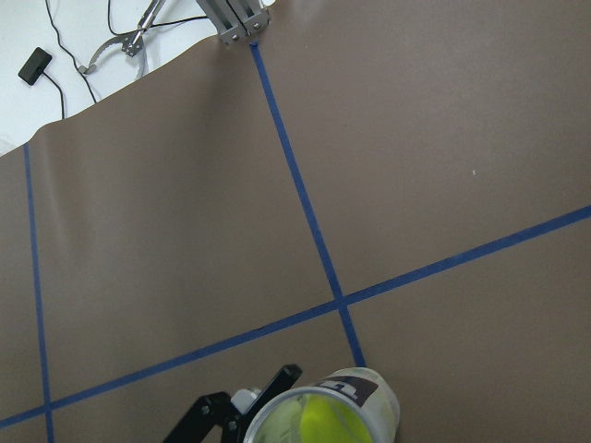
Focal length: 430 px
> Give me the range from the camera to the point at (x=67, y=89). In cm, please. Answer in JSON.
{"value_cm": 83.6}
> Say how far the point at (x=464, y=330) is from the point at (x=488, y=418). In cm, please. Answer in JSON.
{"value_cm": 7.7}
> Can you tell how far the point at (x=287, y=180) is from the camera? In cm, please. Answer in JSON.
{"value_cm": 50.2}
> Camera-to-point at (x=464, y=330) range? In cm, please. Answer in JSON.
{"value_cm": 40.3}
> Say the depth of the point at (x=488, y=418). In cm, please. Answer in JSON.
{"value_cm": 38.0}
> Tell me the distance from the viewpoint to the point at (x=125, y=310). In cm, please. Answer in JSON.
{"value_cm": 53.5}
> Give me the range from the camera to the point at (x=513, y=269). In cm, please. Answer in JSON.
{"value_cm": 40.1}
